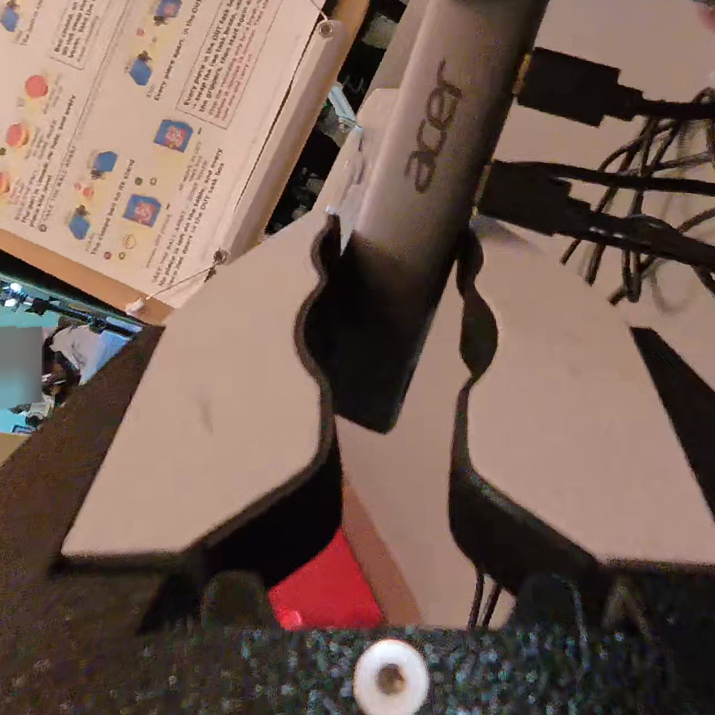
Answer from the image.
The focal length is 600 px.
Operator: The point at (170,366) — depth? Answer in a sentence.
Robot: The distance between the lens and the point at (170,366) is 8.8 centimetres.
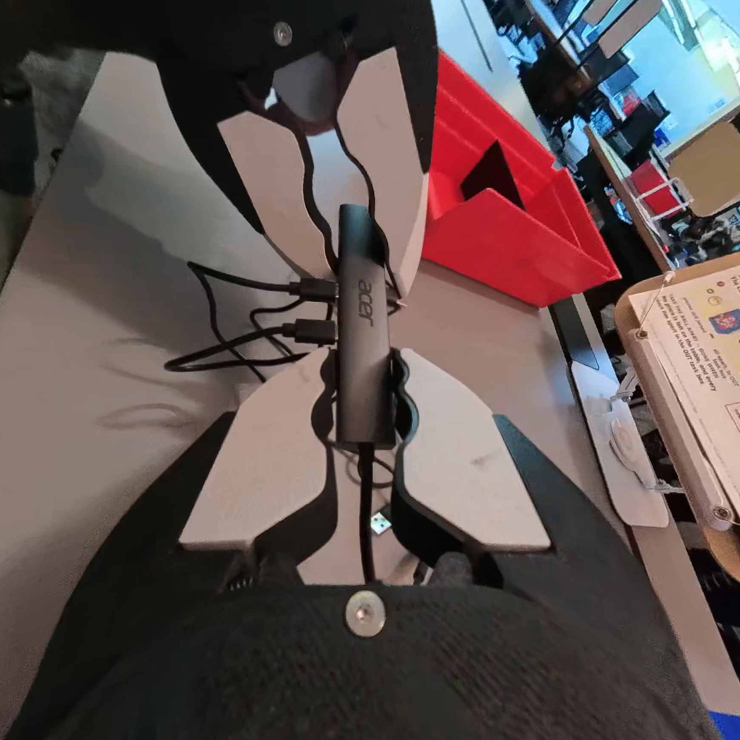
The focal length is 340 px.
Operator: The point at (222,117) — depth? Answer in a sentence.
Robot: The distance between the lens and the point at (222,117) is 12.5 centimetres.
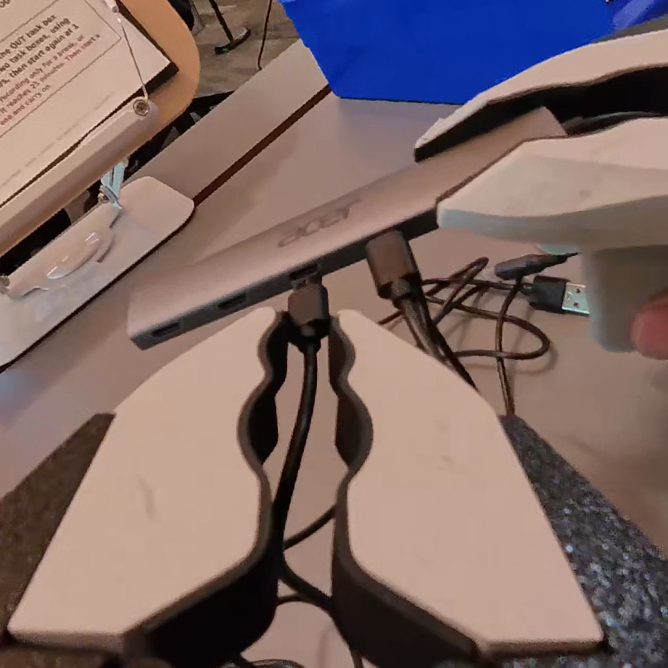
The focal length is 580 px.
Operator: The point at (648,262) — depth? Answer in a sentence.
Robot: The distance between the lens and the point at (648,262) is 14.0 centimetres.
